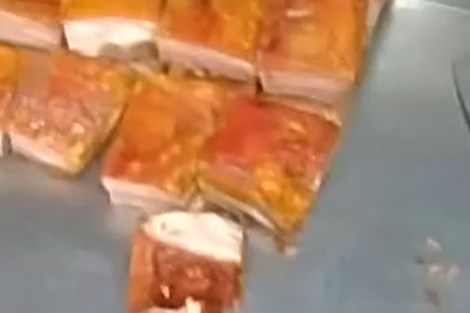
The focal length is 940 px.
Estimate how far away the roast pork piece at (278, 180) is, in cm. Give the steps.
Edges: (300, 104), (245, 218)
True size ≈ 9.5 cm
Size in the image = √((300 - 245)² + (218 - 104)²) = 127 px
Depth = focal length × true size / size in the image = 940 × 9.5 / 127 = 70.3 cm
